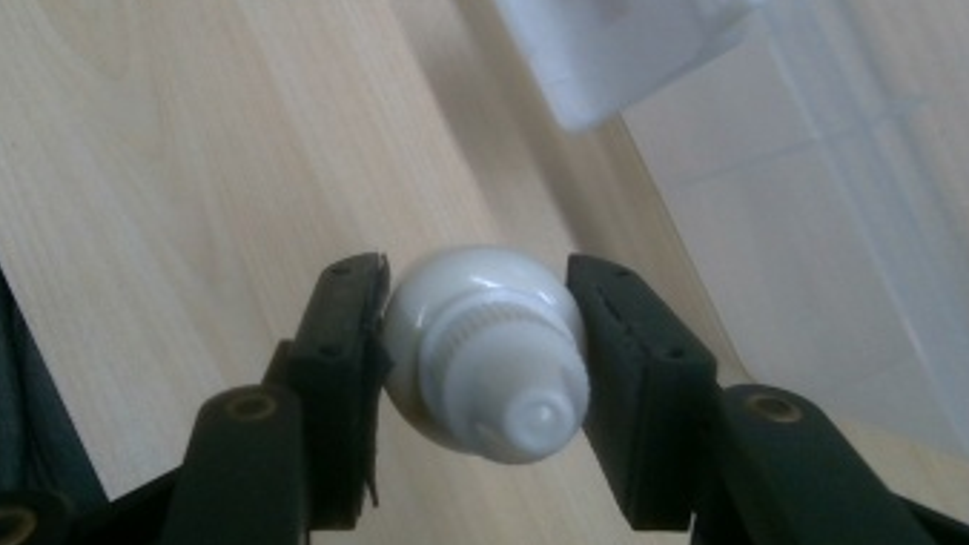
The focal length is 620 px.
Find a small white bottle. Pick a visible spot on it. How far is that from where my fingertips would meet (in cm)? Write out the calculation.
Where the fingertips would meet: pixel (463, 308), depth ≈ 11.2 cm
Small white bottle: pixel (480, 325), depth ≈ 7.9 cm
Ahead = object depth - fingertip depth = 7.9 - 11.2 = -3.3 cm
Right of the fingertips ≈ -0.1 cm
Down from the fingertips ≈ 0.0 cm
Distance = sqrt(ahead^2 + right^2 + down^2) = sqrt((-3.3)^2 + (-0.1)^2 + 0.0^2) = 3.3 cm
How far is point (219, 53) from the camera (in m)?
0.21
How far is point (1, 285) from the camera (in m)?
0.29
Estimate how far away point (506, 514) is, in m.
0.22
